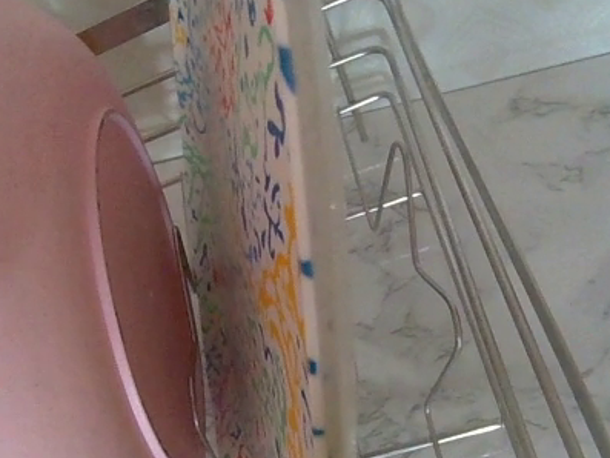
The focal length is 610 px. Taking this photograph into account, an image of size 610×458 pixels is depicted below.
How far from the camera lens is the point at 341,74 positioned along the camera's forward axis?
310mm

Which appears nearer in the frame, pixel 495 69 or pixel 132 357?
pixel 132 357

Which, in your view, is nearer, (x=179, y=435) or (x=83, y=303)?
(x=83, y=303)

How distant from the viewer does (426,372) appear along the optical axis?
262mm

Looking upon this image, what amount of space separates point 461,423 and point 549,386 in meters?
0.039

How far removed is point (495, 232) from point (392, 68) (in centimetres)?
9.8

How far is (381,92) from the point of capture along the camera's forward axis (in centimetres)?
32.2

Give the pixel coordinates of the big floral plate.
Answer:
(254, 295)

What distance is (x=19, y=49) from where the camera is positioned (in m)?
0.148

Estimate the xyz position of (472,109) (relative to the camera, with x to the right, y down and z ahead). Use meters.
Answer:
(0.086, -0.061, 0.320)

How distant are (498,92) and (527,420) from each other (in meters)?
0.167

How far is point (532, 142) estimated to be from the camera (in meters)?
0.299

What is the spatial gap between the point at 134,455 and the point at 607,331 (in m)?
0.197

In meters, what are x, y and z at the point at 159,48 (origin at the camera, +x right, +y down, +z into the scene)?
(-0.068, -0.083, 0.286)

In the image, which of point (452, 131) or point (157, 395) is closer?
point (157, 395)

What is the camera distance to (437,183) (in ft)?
1.000

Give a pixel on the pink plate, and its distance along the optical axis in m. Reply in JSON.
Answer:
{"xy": [8, 263], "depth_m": 0.117}

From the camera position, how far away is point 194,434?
19.8 cm

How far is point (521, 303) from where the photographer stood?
0.263 m
